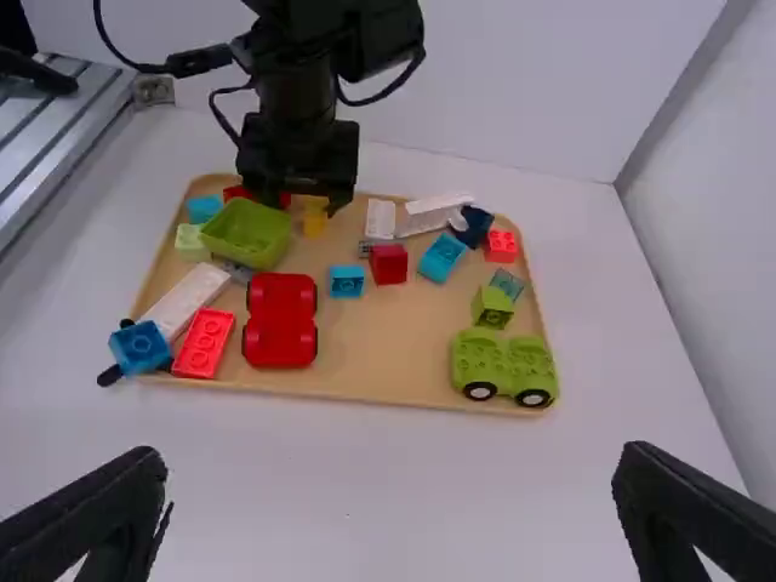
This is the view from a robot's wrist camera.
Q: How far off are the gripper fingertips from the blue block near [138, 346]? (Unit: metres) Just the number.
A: 0.332
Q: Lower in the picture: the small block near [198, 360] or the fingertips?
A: the fingertips
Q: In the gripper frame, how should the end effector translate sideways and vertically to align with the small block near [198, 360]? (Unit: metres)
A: left 0.155; down 0.139
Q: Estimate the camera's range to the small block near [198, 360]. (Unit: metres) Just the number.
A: 0.379
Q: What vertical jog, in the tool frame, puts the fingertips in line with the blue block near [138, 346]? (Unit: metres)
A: down 0.121
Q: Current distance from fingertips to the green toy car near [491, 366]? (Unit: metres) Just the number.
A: 0.332
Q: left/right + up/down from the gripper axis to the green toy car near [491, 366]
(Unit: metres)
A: right 0.087; down 0.163
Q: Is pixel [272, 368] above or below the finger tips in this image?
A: above
